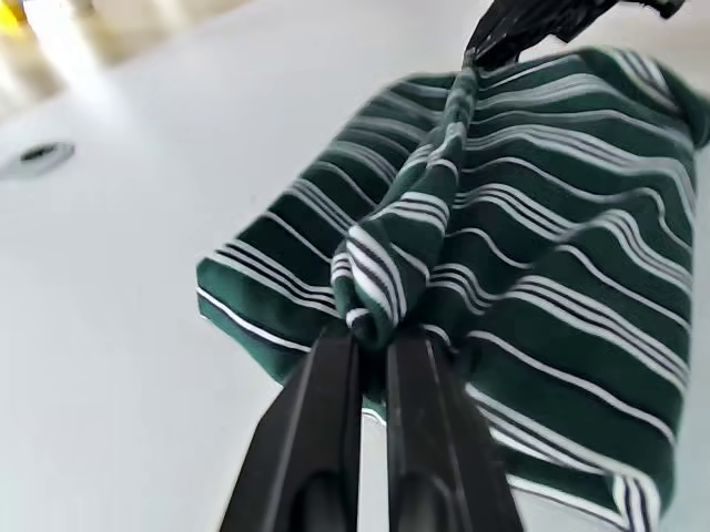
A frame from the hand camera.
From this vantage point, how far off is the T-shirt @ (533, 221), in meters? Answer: 0.131
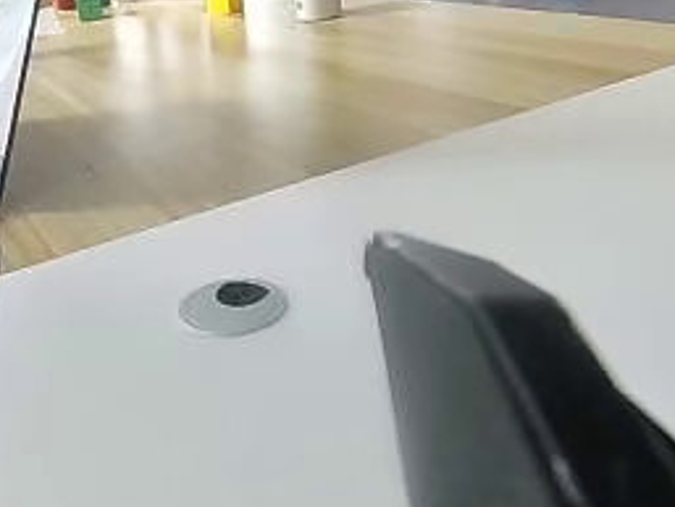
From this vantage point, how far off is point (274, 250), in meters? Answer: 0.453
